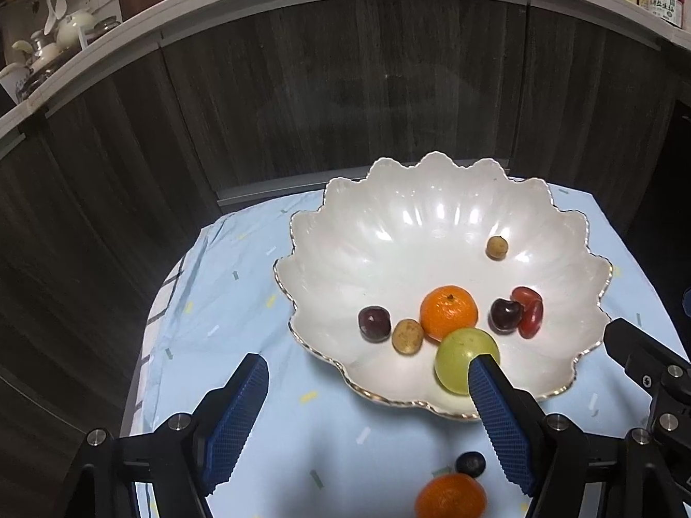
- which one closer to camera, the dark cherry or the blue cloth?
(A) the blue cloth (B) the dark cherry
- (B) the dark cherry
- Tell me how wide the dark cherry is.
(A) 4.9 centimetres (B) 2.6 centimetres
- (B) 2.6 centimetres
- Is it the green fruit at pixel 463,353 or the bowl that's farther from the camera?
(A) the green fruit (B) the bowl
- (B) the bowl
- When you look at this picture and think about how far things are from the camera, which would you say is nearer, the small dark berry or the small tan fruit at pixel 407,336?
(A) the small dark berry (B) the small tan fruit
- (A) the small dark berry
